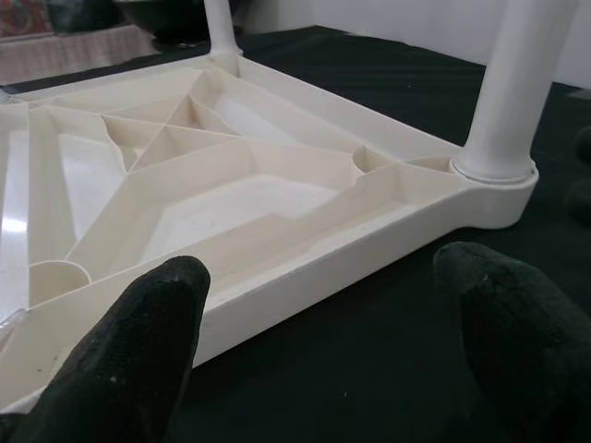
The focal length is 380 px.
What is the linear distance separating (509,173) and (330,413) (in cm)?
17.9

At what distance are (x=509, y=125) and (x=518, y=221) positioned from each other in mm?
76

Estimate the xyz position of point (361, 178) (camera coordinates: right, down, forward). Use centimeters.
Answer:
(4.3, -2.8, 24.4)

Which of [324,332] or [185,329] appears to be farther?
[324,332]

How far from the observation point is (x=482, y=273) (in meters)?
0.080

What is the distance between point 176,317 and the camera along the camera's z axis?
7.7 centimetres

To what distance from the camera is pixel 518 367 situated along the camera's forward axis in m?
0.068

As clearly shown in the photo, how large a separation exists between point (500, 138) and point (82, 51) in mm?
1267

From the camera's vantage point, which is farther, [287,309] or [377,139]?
[377,139]

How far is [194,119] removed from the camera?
1.338 ft

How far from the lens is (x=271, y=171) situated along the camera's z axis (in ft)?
1.052

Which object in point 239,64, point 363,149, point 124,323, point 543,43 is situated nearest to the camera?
point 124,323

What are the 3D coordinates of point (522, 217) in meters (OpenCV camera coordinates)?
(0.160, -0.003, 0.263)

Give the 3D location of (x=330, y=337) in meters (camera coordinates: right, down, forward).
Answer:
(0.019, 0.063, 0.205)

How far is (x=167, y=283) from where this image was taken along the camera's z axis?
0.259 ft

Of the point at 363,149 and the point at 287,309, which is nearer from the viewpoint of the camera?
the point at 287,309

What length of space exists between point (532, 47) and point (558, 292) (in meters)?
0.181

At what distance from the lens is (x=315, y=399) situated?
0.179m

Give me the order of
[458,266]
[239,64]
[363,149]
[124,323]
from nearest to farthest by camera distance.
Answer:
1. [124,323]
2. [458,266]
3. [363,149]
4. [239,64]

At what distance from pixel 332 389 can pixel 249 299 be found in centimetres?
6.0

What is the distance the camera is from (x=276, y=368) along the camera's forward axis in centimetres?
19.2

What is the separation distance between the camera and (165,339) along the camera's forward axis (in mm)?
71
